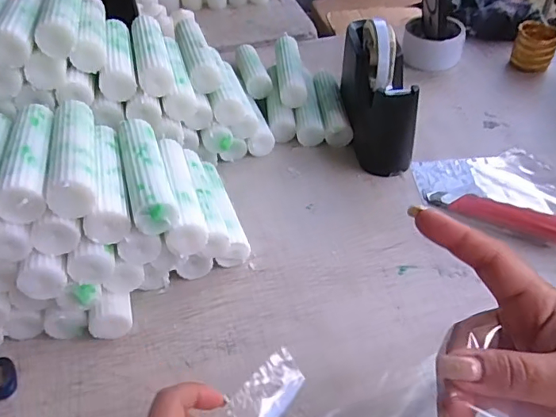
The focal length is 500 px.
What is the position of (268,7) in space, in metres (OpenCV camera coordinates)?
(-0.017, -0.366, 0.906)

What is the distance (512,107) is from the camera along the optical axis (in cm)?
64.7

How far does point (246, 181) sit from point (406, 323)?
9.57 inches

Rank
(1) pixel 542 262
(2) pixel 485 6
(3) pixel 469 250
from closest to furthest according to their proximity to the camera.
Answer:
(3) pixel 469 250 < (1) pixel 542 262 < (2) pixel 485 6

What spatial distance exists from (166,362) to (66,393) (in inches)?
3.06

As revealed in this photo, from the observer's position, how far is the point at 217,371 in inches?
15.31

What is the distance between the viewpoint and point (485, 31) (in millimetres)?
778

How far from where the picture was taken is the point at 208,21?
0.883m

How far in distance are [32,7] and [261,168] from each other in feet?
0.912

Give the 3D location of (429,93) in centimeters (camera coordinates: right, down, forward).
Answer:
(20.8, -15.9, 68.4)

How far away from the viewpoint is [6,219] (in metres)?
0.349

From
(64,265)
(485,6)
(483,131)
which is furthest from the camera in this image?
(485,6)

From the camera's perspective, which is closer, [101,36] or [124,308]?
[124,308]

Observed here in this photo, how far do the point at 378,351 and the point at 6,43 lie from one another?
39.8 centimetres

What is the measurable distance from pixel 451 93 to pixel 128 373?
1.779 ft

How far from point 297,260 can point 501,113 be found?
358 millimetres

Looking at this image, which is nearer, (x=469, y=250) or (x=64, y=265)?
(x=469, y=250)

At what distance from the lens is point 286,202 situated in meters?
0.543

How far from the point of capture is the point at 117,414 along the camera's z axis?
1.211 ft

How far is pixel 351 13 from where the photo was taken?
95.6cm

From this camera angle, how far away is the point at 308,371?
391mm

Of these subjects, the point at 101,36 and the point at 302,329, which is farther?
the point at 101,36

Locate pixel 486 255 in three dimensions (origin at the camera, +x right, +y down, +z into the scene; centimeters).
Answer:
(10.5, 2.4, 25.0)
